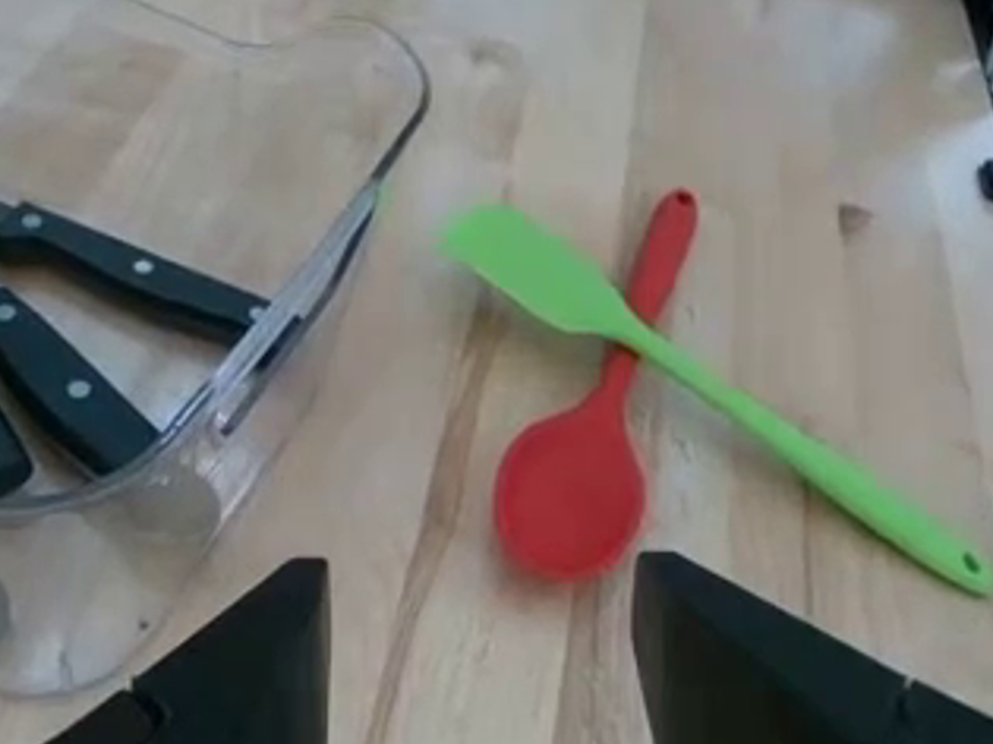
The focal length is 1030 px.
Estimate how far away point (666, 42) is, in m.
0.476
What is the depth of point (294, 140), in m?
0.381
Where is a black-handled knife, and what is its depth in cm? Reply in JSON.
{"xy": [74, 401], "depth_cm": 26.6}
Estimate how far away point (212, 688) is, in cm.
7.4
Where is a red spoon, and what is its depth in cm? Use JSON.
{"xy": [572, 480], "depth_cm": 28.6}
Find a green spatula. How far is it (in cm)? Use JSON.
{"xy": [531, 263], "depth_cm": 32.9}
